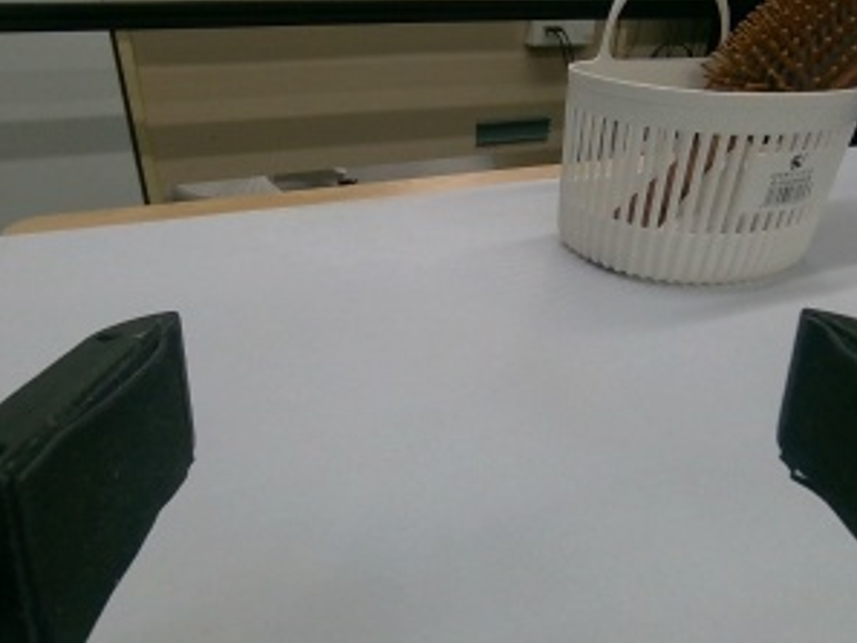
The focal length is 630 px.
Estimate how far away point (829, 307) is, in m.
0.32
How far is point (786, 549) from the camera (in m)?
0.19
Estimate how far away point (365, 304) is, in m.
0.32
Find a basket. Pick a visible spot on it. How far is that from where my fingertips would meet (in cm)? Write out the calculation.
Where the fingertips would meet: at (469, 338), depth: about 11.4 cm
Basket: at (708, 168), depth: about 30.1 cm
Ahead = object depth - fingertip depth = 30.1 - 11.4 = 18.7 cm
Right of the fingertips: about 13.1 cm
Down from the fingertips: about -7.0 cm
Total distance = sqrt(ahead^2 + right^2 + down^2) = sqrt(18.7^2 + 13.1^2 + (-7.0)^2) = 23.9 cm
